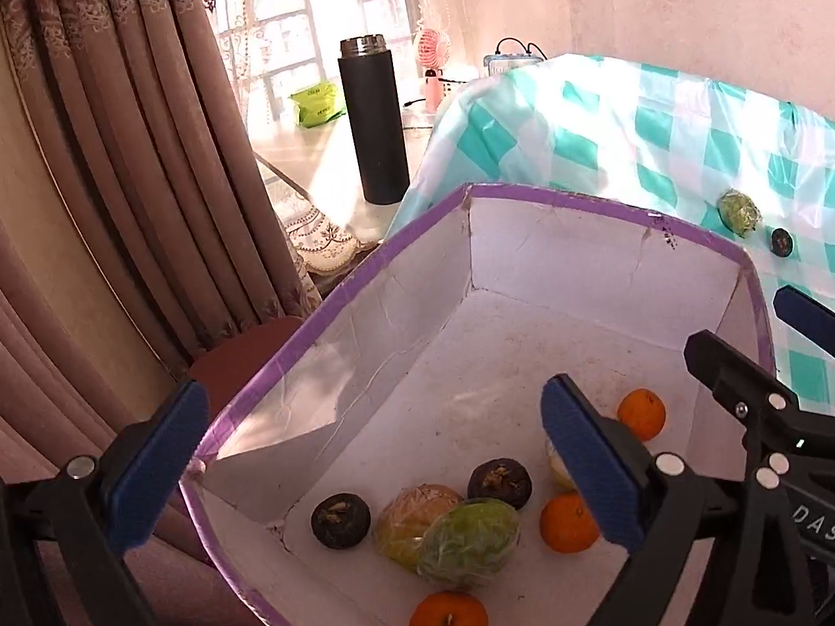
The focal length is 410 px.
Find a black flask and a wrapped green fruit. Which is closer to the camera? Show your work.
Black flask: at (373, 121), depth ≈ 47.3 cm
Wrapped green fruit: at (467, 541), depth ≈ 17.3 cm
Compare the depths: 17.3 < 47.3
Closer to the camera: wrapped green fruit
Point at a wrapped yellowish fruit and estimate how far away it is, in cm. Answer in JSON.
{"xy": [411, 513], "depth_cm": 21.2}
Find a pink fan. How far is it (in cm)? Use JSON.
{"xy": [432, 61], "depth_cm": 77.9}
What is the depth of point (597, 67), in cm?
47.7
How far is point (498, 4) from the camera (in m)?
0.888
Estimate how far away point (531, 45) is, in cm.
86.8
